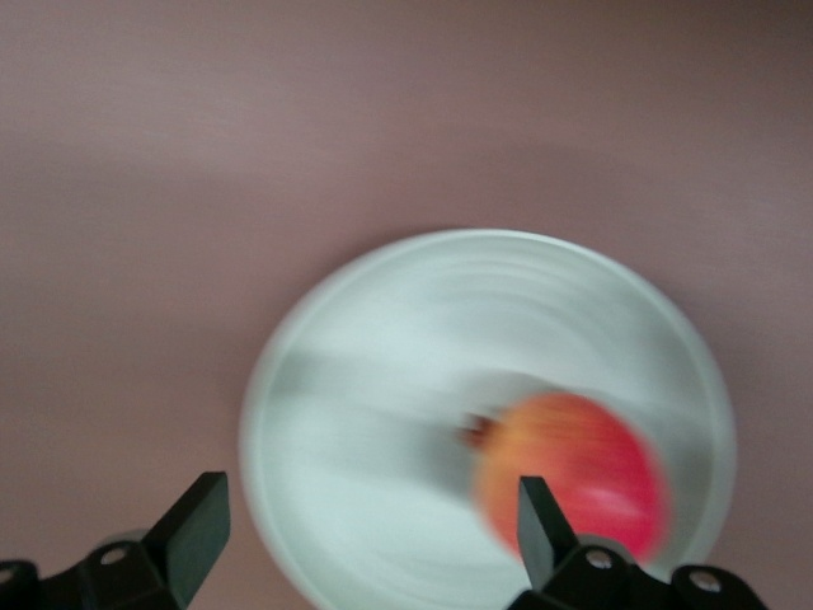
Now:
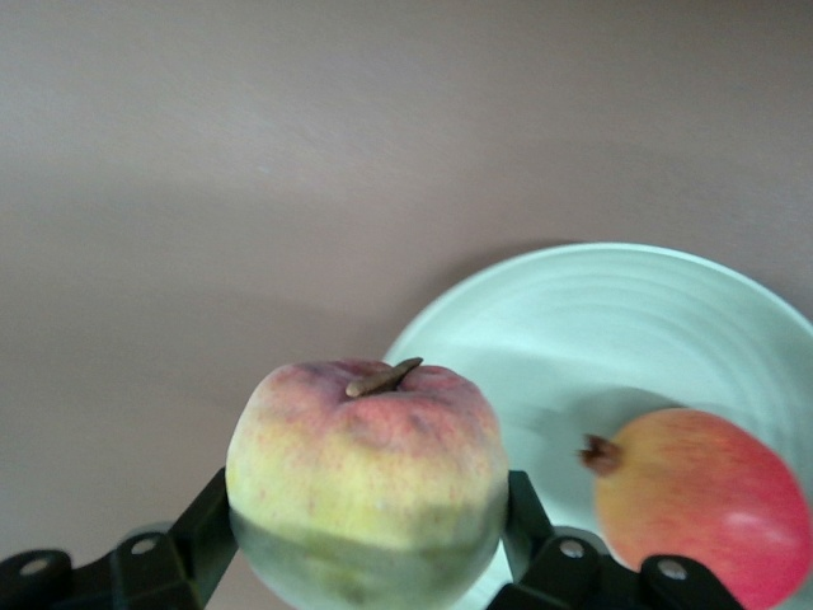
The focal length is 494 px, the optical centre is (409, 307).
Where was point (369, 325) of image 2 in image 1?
[265, 304]
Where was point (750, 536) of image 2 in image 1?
[608, 509]
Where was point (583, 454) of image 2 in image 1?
[464, 431]
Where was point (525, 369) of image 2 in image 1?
[420, 351]
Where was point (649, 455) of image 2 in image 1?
[527, 435]
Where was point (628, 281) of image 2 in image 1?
[519, 268]
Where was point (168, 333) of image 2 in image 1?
[44, 305]
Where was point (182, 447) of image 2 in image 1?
[59, 429]
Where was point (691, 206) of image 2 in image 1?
[581, 199]
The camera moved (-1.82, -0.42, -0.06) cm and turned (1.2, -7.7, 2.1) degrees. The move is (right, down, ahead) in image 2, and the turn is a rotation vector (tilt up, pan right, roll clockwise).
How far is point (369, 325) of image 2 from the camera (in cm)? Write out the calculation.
Same point in image 1: (265, 304)
Lens distortion: small
With the camera's turn undone = (265, 304) rotated by (-1.2, 7.7, -2.1) degrees = (335, 318)
Parallax in x = 335 − 369 = -34 px
Pixels from centre = 335 − 409 = -74 px
Depth = (focal length × move right − pixels from centre × move ahead) ÷ parallax = (494 × (-1.82) − (-74) × (-0.06)) ÷ (-34) = (-899.08 − 4.44) ÷ (-34) = -903.52 ÷ (-34) = 26.6 cm
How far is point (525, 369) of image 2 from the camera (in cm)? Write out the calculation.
Same point in image 1: (420, 351)
Lens distortion: small
With the camera's turn undone = (420, 351) rotated by (-1.2, 7.7, -2.1) degrees = (489, 360)
Parallax in x = 489 − 525 = -36 px
Pixels from centre = 489 − 409 = 80 px
Depth = (focal length × move right − pixels from centre × move ahead) ÷ parallax = (494 × (-1.82) − 80 × (-0.06)) ÷ (-36) = (-899.08 − (-4.8)) ÷ (-36) = -894.28 ÷ (-36) = 24.8 cm
